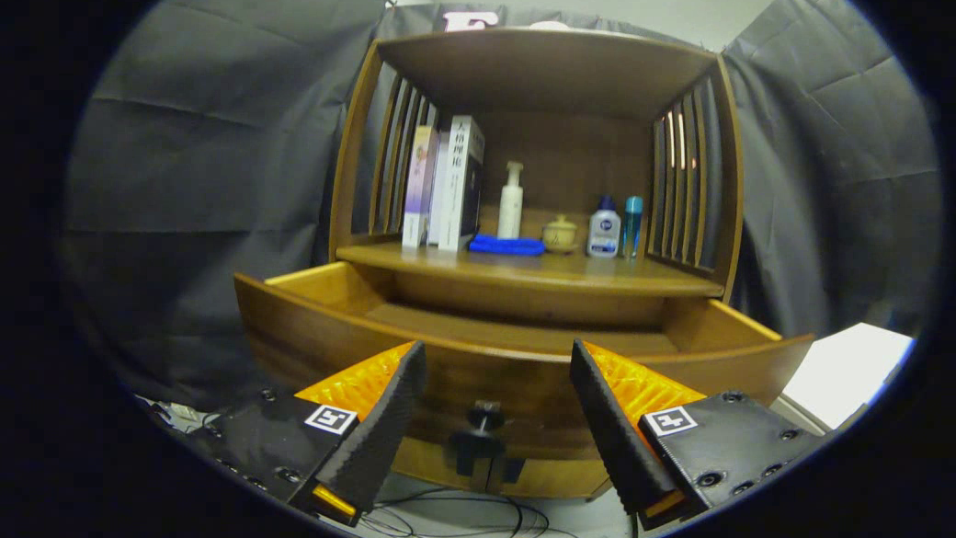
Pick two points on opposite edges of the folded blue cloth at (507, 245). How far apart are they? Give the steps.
Physical size ≈ 13.4 cm
Opposite edges: (469, 242), (545, 249)
Size in the image = sqrt((545 - 469)^2 + (249 - 242)^2) = 76 px
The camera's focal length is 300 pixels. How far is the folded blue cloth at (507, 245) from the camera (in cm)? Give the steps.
Distance = focal length * physical size / size in the image = 300 * 13.4 / 76 = 52.9 cm
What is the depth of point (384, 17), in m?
0.993
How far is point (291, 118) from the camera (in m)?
0.743
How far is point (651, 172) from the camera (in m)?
0.635
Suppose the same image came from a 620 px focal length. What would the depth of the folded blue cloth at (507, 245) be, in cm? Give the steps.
Distance = focal length * physical size / size in the image = 620 * 13.4 / 76 = 109.3 cm
